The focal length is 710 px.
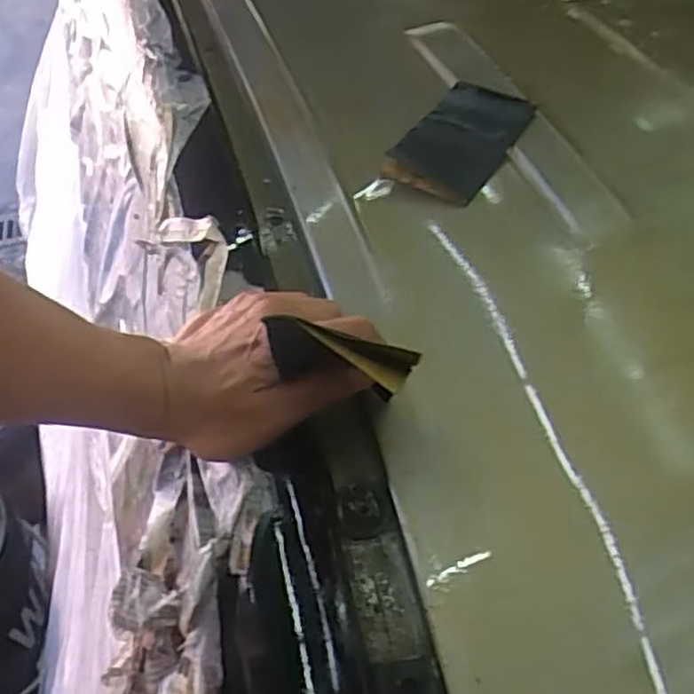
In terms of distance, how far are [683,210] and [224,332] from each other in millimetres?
328

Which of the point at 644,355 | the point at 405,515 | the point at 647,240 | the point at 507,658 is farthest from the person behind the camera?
the point at 647,240

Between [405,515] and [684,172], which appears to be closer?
[405,515]

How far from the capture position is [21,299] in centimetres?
33.5

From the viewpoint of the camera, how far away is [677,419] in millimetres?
392

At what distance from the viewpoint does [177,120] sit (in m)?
0.581

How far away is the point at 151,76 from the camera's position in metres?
0.656

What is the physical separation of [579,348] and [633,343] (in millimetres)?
32

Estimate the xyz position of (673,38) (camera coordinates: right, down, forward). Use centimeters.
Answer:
(32.2, -30.4, 69.7)

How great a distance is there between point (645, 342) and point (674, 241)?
0.309 feet

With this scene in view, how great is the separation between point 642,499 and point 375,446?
144 millimetres

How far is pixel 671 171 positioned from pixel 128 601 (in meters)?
0.470

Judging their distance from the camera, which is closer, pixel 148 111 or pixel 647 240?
pixel 647 240

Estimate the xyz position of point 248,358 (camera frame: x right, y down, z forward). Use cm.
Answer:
(-5.1, 0.6, 37.0)

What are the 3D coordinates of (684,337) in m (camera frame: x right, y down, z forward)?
(0.200, -0.006, 0.419)

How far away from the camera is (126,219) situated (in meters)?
0.628

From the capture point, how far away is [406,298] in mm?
456

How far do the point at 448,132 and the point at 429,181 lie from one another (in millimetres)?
60

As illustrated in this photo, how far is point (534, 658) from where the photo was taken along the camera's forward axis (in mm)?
330

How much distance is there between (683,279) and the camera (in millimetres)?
449

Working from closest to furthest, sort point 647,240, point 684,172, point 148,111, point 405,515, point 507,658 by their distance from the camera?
point 507,658 < point 405,515 < point 647,240 < point 684,172 < point 148,111

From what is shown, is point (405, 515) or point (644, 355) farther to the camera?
point (644, 355)

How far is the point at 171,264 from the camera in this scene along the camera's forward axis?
1.674 ft
